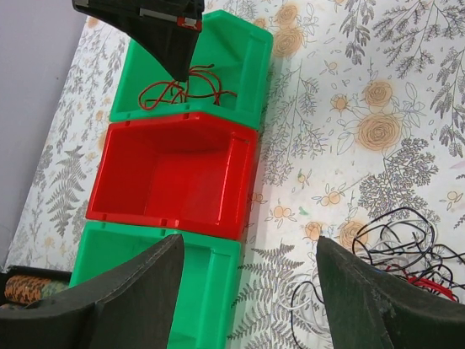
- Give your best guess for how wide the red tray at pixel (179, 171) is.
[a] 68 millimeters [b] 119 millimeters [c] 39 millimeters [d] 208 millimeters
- b
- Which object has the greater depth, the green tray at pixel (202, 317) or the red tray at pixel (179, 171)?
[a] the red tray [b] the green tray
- a
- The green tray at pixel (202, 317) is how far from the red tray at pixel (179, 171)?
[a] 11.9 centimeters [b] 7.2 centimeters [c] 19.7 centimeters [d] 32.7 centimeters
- c
